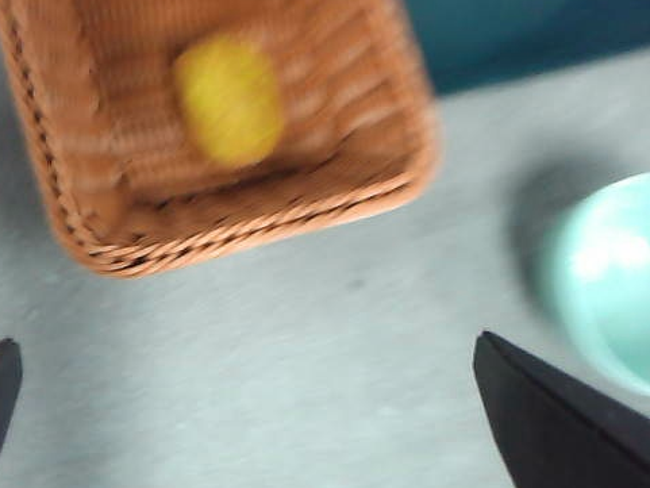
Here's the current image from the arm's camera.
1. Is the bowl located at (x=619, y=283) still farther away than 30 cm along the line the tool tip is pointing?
No
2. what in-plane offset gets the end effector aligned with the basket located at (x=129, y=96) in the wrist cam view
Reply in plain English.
Needs 7.0 cm to the left and 0.7 cm up to point at the basket.
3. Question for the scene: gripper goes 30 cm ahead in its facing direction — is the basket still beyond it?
No
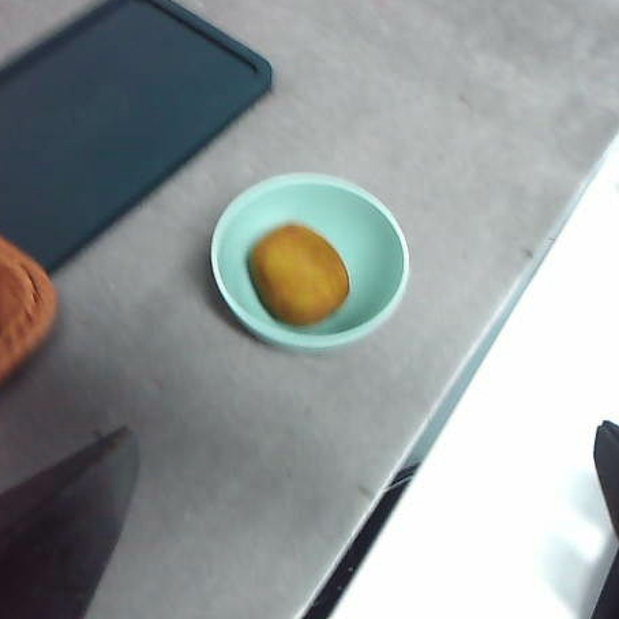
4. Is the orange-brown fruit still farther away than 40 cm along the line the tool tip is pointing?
No
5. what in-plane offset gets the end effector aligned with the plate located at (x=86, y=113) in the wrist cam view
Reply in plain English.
Needs 21.3 cm to the left and 3.3 cm up to point at the plate.
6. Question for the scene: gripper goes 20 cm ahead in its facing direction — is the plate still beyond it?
Yes
